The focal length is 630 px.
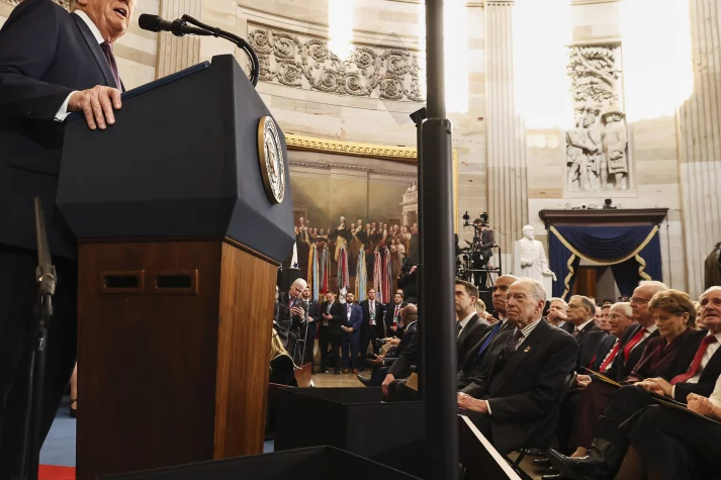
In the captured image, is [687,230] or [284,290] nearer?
[284,290]

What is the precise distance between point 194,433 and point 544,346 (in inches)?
109

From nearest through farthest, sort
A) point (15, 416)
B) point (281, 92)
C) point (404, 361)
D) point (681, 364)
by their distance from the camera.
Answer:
1. point (15, 416)
2. point (681, 364)
3. point (404, 361)
4. point (281, 92)

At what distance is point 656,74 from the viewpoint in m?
13.6

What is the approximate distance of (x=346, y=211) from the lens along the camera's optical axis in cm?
1203

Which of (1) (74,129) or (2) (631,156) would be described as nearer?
(1) (74,129)

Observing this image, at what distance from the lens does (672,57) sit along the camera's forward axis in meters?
13.6

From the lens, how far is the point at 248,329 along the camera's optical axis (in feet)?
4.65

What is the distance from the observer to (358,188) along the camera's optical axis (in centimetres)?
1216

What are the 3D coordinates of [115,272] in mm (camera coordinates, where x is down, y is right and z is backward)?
(72, -542, -1353)

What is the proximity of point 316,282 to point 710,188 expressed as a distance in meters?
7.86

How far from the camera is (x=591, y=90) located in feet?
44.9

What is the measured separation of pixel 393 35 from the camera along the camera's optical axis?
522 inches

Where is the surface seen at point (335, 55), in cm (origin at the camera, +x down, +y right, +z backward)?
(-374, -53, -1277)

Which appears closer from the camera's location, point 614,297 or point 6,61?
point 6,61

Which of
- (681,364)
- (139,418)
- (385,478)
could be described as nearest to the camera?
(385,478)

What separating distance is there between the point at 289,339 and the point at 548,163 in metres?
8.59

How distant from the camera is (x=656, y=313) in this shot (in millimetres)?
4143

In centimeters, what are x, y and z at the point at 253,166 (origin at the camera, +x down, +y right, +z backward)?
(-17, -24, -141)

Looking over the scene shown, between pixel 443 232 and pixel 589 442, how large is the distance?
385 cm

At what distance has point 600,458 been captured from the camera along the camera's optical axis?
3.36 meters

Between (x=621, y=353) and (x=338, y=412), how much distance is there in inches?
146

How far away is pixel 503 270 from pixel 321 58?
5.55 metres
